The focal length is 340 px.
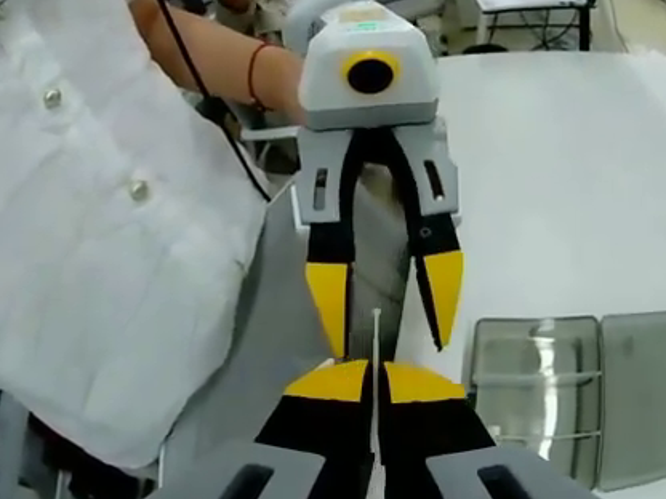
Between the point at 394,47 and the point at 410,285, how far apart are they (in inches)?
11.20

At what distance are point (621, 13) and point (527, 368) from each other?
3817mm

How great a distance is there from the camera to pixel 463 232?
1.269 ft

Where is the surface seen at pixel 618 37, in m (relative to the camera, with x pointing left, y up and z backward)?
(-2.258, 1.659, -1.562)

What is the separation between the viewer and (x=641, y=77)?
397 mm

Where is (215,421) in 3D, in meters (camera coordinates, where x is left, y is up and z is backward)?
(0.095, -0.136, -0.231)

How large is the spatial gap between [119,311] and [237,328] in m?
0.114

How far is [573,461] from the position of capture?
200mm

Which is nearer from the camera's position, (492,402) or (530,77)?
(492,402)

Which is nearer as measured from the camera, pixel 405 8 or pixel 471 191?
pixel 471 191

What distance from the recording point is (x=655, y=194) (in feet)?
0.948

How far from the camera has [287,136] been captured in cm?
99.6

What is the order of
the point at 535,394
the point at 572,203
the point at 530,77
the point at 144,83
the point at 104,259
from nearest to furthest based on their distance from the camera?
the point at 104,259 → the point at 144,83 → the point at 535,394 → the point at 572,203 → the point at 530,77

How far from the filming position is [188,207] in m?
0.220

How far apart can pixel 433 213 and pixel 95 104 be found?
218 mm

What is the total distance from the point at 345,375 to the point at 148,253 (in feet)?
0.501

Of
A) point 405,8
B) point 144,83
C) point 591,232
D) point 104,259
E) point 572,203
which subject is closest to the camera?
point 104,259

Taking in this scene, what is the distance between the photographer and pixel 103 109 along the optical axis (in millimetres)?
168

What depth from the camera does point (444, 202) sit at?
0.551 ft

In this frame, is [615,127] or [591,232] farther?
[615,127]

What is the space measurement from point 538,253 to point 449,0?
267.4cm

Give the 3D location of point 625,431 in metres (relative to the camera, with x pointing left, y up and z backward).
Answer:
(-0.236, -0.168, -0.175)

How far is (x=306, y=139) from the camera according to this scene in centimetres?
19.1
